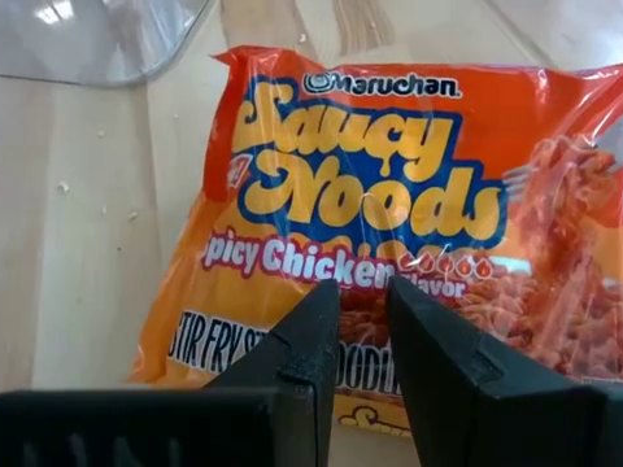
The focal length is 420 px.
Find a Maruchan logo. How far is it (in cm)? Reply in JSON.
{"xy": [410, 84], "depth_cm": 12.0}
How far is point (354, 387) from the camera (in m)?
0.099
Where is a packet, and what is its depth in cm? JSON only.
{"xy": [436, 174], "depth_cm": 11.1}
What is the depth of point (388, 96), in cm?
12.0
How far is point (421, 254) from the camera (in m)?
0.106
